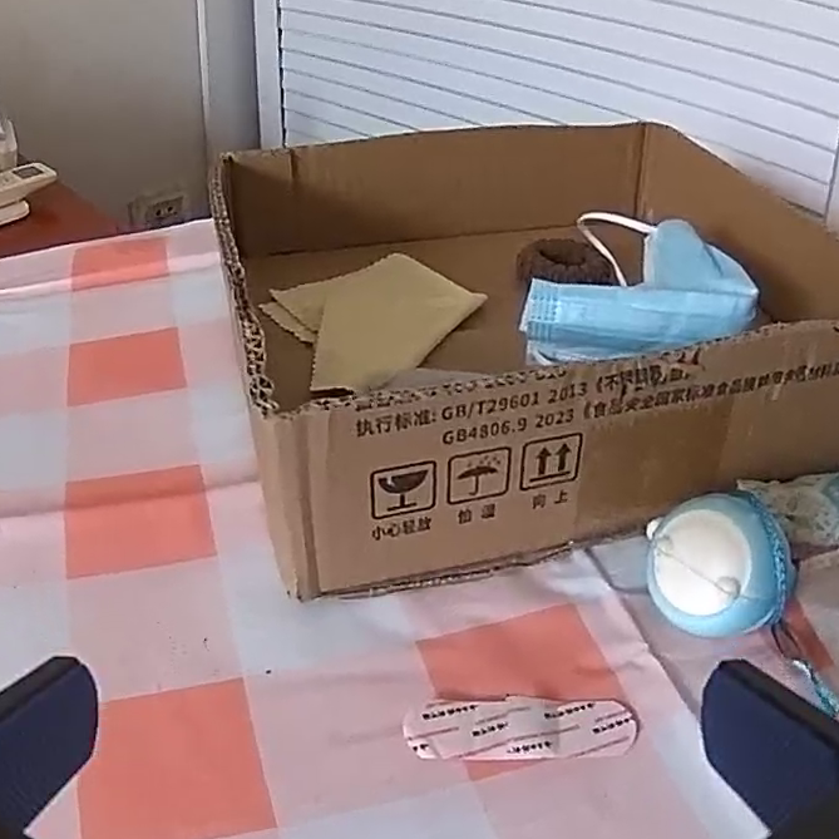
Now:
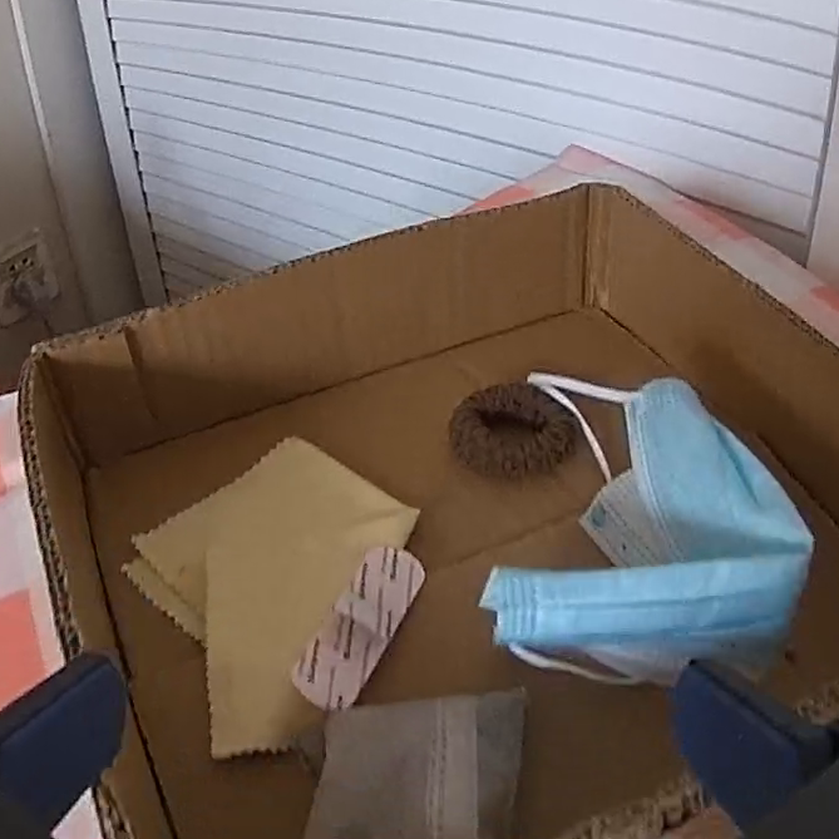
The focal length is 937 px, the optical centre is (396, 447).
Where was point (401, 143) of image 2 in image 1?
hidden
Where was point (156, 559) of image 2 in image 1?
[287, 303]
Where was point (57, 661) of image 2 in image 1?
[195, 365]
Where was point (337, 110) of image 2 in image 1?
[464, 100]
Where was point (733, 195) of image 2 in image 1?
[773, 181]
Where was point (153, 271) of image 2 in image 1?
hidden
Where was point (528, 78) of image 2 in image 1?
[620, 79]
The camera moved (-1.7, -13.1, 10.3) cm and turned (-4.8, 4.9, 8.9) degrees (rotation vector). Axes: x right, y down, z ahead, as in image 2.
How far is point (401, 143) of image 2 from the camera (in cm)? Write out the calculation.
In image 1: hidden, so can't triangulate
Depth ≈ 68.0 cm
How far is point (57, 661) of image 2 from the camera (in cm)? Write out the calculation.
In image 1: (195, 365)
Lens distortion: too large to triangulate
Depth ≈ 30.9 cm
